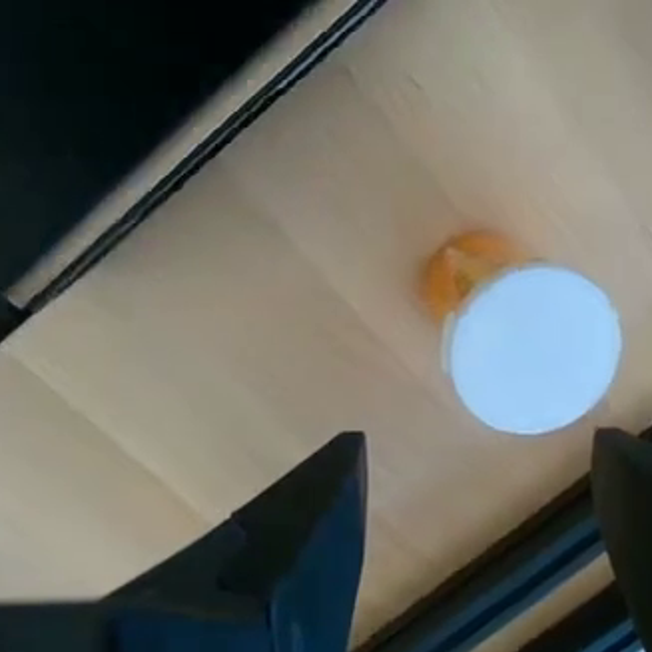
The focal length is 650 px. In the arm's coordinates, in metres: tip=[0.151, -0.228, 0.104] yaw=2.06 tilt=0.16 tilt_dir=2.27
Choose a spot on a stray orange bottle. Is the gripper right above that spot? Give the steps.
Stray orange bottle: pixel (523, 349)
Going straight down, the gripper lands at: (395, 301)
Gap right in the picture ~ 0.022 m
Gap up in the picture ~ 0.004 m
Picture right, in the arm's axes = (cos(yaw), sin(yaw)) = (cos(2.06), sin(2.06)) = (-0.470, 0.883)
Picture up, in the arm's axes = (-sin(yaw), cos(yaw)) = (-0.883, -0.470)
Move = gap right * picture right + gap up * picture up = 0.022 * (-0.470, 0.883) + 0.004 * (-0.883, -0.470) = (-0.014, 0.018) m
Target = tip + move = (0.151, -0.228) + (-0.014, 0.018) = (0.137, -0.210) m
Length of the move = sqrt((-0.014)**2 + 0.018**2) = 0.023 m
Lined up (within 0.02 m)? 0.023 >= 0.02, so no
